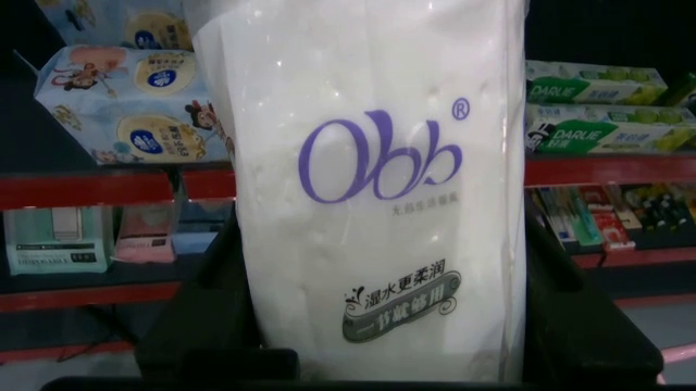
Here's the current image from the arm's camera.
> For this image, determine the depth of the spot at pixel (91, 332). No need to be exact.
Approximately 40 inches.
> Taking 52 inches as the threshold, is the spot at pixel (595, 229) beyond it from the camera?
No.
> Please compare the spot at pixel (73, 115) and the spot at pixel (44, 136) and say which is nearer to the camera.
The spot at pixel (73, 115).
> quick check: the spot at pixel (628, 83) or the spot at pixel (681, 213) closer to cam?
The spot at pixel (628, 83).
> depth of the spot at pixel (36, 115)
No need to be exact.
Approximately 16 inches.
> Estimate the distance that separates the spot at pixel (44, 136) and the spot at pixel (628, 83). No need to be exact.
Approximately 28 inches.
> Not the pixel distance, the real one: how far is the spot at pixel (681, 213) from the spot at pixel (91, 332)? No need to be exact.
Approximately 63 inches.
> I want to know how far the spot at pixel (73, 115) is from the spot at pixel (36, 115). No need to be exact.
Approximately 6 inches.
